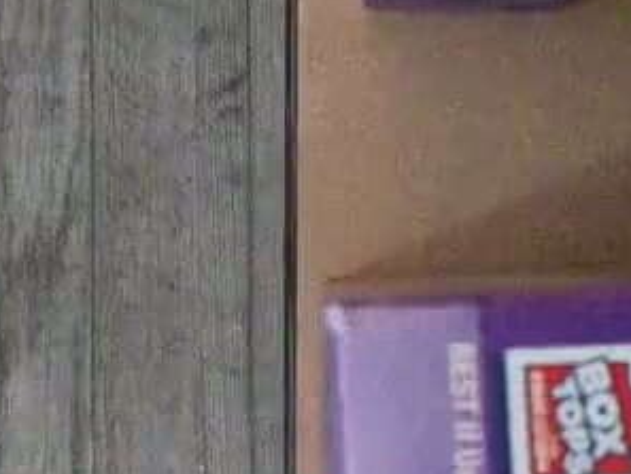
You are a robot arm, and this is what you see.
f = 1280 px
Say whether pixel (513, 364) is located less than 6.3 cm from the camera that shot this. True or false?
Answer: False.
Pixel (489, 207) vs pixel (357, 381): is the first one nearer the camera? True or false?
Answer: False.
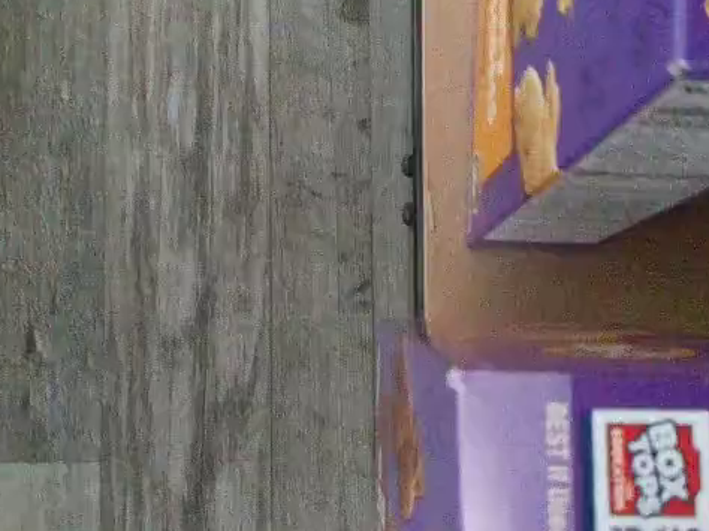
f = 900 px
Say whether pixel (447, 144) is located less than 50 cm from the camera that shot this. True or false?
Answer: True.
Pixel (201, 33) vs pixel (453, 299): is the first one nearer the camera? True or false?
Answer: False.
